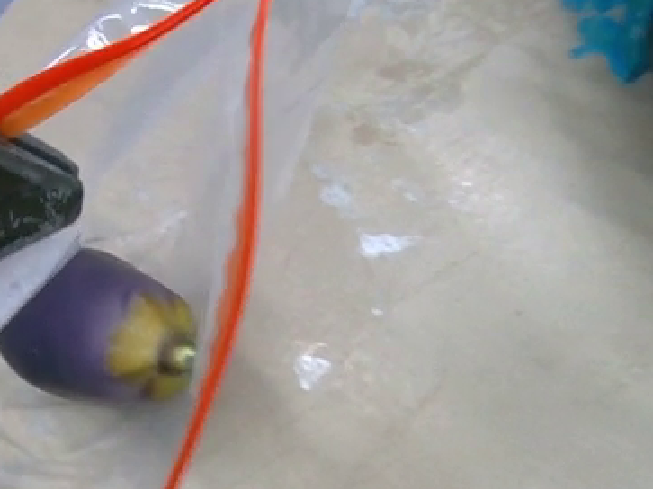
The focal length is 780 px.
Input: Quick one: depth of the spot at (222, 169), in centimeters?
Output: It's roughly 43.2 centimeters from the lens.
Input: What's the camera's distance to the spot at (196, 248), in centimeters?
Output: Maybe 41.7 centimeters.
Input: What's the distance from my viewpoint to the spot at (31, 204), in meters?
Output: It's about 0.173 meters away.
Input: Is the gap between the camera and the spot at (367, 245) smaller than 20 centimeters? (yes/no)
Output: no
